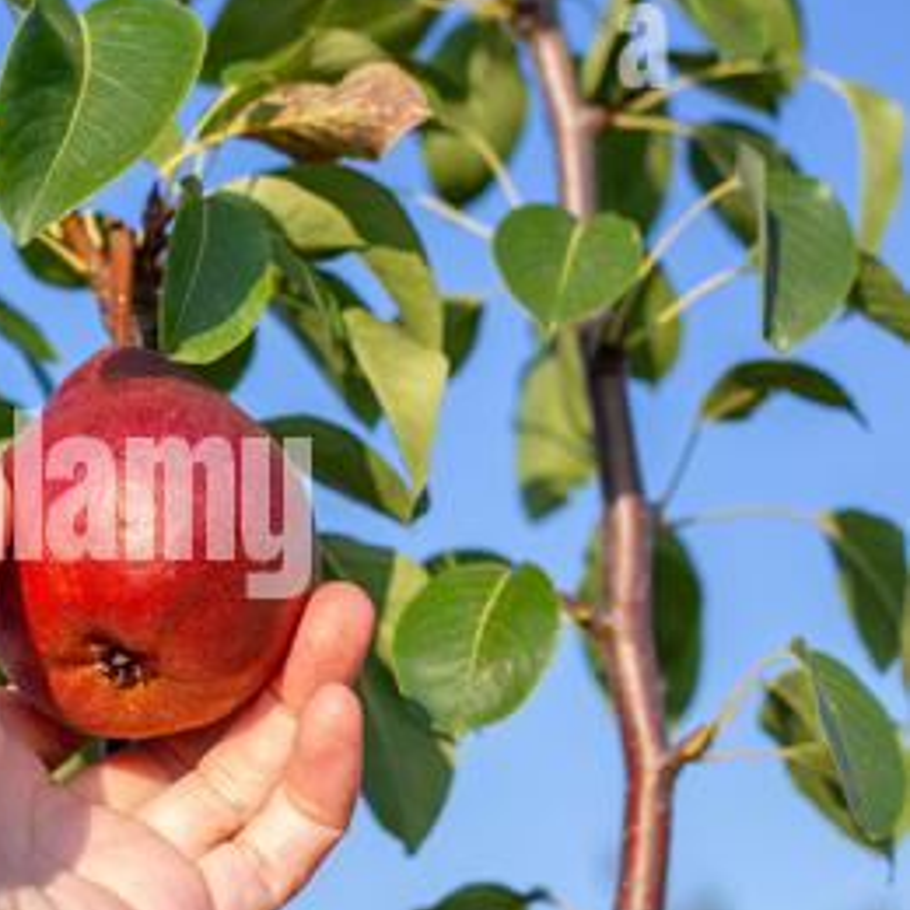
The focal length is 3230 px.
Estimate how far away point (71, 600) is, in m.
0.611
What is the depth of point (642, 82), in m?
0.808
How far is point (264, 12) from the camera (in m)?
0.740
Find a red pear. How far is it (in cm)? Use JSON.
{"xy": [148, 551], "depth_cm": 60.7}
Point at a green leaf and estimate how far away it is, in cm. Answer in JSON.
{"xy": [386, 708], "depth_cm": 73.1}
